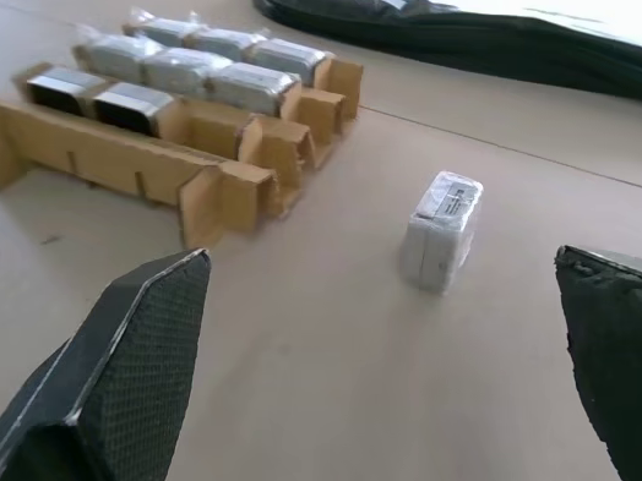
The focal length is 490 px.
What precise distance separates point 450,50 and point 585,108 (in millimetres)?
119

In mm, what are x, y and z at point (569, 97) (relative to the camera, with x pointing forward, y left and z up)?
(366, -194, 112)

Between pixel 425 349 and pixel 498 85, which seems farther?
pixel 498 85

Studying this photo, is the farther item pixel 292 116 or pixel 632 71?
pixel 632 71

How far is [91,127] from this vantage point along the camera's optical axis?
0.258 m

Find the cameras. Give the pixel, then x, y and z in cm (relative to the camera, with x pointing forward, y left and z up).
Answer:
[183, 65], at (28.6, 8.2, 10.5)

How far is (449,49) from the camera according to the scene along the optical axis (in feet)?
1.321

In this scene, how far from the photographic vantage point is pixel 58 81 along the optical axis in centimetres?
27.4

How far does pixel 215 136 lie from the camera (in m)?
0.271

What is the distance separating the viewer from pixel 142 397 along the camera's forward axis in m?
0.069

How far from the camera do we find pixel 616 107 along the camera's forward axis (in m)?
0.355

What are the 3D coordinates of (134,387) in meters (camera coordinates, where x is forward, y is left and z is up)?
(0.067, 0.025, -0.020)

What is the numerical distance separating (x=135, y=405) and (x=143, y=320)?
12 mm

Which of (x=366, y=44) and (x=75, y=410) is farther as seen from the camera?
(x=366, y=44)

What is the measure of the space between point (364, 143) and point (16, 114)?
203 millimetres

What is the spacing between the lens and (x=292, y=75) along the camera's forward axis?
0.280m

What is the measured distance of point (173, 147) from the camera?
248mm

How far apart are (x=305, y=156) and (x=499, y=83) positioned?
202mm
